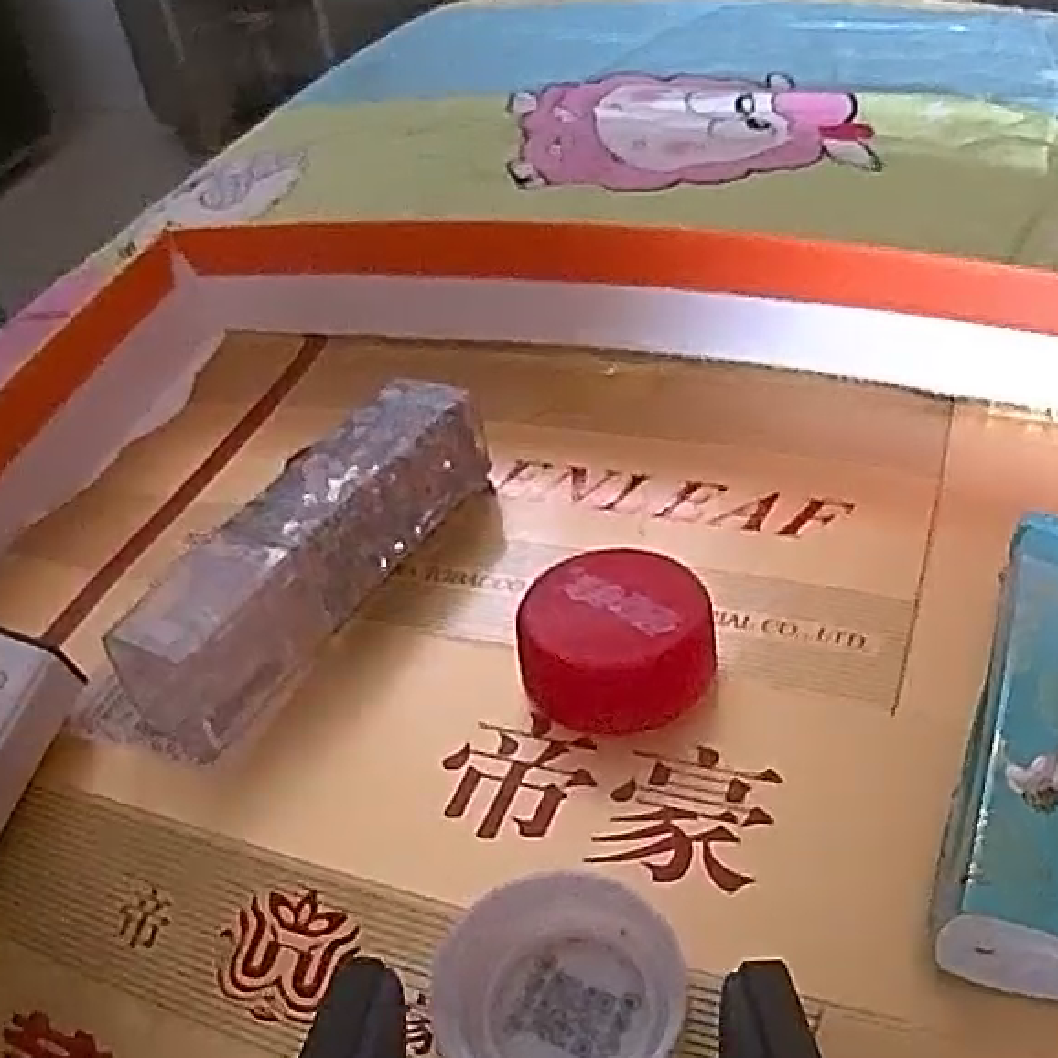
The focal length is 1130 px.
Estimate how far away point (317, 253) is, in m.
0.241
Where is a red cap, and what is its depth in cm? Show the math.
Pixel: (615, 630)
Opposite edges: (517, 641), (714, 641)
Size in pixels = 714 - 517 = 197 px
Real size ≈ 2.9 cm
Depth = focal length · real size / size in pixels = 1130 · 2.9 / 197 = 16.6 cm
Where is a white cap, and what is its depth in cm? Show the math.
Pixel: (555, 994)
Opposite edges: (431, 1000), (685, 1000)
Size in pixels = 685 - 431 = 254 px
Real size ≈ 3.0 cm
Depth = focal length · real size / size in pixels = 1130 · 3.0 / 254 = 13.3 cm
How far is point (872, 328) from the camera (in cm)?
20.8
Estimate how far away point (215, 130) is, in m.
1.842
